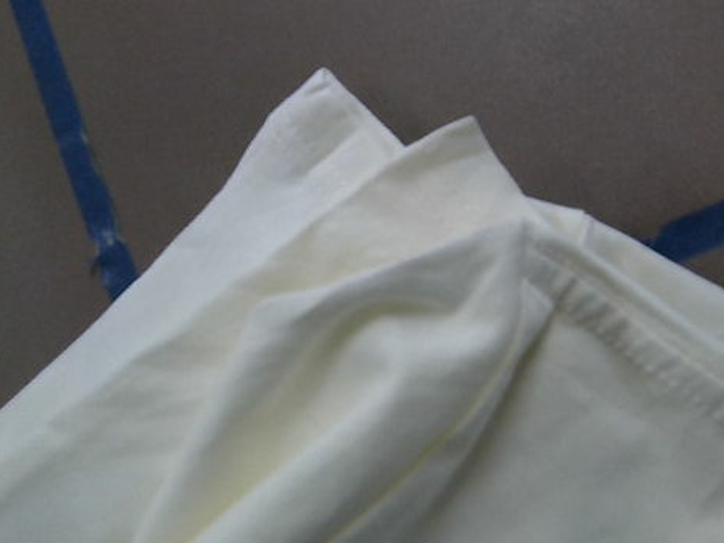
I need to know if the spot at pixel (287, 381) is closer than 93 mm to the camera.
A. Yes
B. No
B. No
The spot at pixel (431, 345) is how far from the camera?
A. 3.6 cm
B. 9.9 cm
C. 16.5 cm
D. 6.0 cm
C. 16.5 cm
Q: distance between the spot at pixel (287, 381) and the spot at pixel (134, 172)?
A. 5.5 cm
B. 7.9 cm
B. 7.9 cm
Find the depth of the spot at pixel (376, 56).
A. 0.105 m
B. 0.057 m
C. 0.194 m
C. 0.194 m
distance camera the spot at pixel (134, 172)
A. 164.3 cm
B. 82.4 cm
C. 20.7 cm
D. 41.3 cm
C. 20.7 cm
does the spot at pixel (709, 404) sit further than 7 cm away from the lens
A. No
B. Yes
B. Yes
